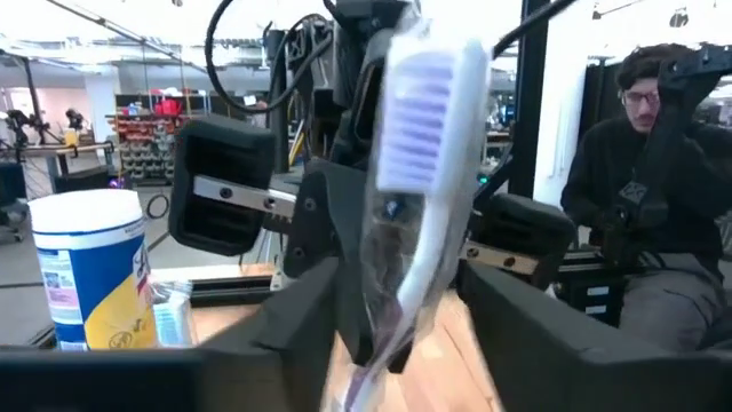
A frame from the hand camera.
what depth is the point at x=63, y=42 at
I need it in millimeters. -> It's roughly 4159mm from the lens.
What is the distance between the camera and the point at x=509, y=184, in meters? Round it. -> It's 0.66m away.
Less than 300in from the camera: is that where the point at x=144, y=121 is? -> Yes
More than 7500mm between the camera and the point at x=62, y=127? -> No
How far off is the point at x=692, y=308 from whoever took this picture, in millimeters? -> Roughly 788mm from the viewpoint.
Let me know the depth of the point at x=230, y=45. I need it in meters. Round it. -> It's about 3.75m away.
